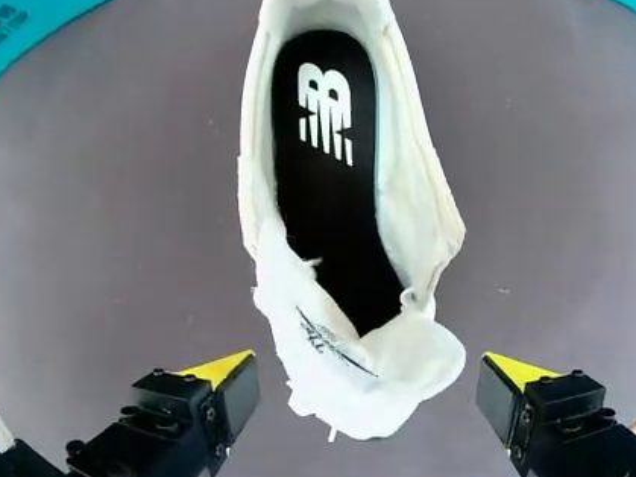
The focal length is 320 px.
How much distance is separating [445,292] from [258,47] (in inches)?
8.13

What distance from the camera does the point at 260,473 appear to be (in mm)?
281

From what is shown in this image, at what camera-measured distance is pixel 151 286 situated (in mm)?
234

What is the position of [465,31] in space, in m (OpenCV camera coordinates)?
(0.103, -0.157, 0.183)

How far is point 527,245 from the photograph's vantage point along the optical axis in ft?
0.715

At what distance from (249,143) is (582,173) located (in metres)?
0.265

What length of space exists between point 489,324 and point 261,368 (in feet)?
0.637

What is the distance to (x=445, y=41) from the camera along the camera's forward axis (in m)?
0.187

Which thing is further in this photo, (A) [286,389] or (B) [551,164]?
(A) [286,389]

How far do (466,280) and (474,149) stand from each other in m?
0.100

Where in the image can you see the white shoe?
(427, 222)

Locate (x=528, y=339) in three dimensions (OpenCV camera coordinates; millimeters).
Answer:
(191, 95, 237)

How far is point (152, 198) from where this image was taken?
21.9cm

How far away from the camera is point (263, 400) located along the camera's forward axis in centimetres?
25.5

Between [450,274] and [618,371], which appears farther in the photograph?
[618,371]

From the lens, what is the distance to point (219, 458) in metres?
0.076

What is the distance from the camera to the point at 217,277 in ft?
0.756

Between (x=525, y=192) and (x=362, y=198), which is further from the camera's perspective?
(x=525, y=192)
